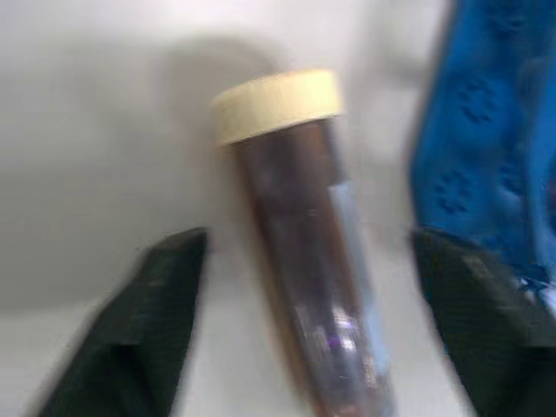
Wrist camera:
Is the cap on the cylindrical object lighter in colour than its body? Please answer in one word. Yes
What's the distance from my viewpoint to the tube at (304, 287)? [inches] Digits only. 3.7
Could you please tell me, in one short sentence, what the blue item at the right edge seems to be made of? It seems to be made of a flexible material such as fabric or plastic.
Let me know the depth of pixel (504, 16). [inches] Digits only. 4.3
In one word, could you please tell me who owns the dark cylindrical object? Unknown
